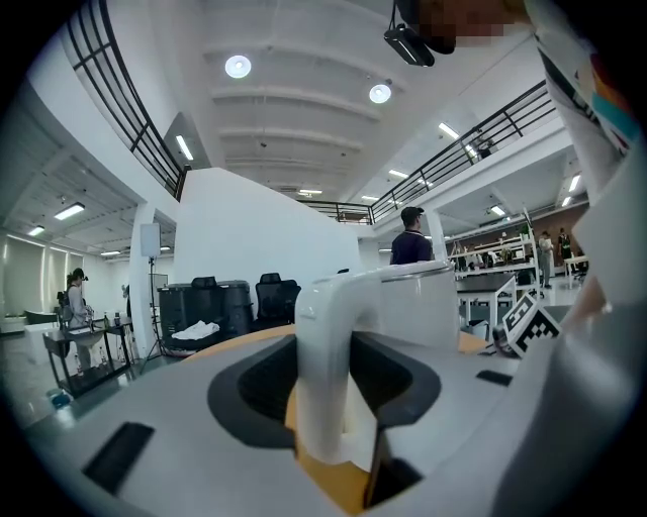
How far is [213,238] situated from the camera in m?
2.65

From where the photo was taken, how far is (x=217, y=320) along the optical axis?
4.793 feet

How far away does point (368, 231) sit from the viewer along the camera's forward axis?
5.78m

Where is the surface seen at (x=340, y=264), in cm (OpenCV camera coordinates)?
(40.4, 9.1, 346.3)

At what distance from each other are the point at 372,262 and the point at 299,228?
4.86 meters

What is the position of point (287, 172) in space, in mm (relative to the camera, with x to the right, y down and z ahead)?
(-1719, -4358, 6835)

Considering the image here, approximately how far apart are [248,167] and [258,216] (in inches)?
197.48

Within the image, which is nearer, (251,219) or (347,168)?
(251,219)

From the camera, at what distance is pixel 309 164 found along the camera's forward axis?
6396 mm

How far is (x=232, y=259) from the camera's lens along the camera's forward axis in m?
2.72

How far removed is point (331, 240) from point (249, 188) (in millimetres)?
2199

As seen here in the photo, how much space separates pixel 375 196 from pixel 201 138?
8609 millimetres

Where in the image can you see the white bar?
(330, 373)

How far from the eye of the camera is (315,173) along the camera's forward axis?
7148 millimetres

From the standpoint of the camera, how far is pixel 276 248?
9.942 feet

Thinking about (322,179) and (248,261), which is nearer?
(248,261)

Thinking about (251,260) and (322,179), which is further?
(322,179)

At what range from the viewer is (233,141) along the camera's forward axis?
453.8cm
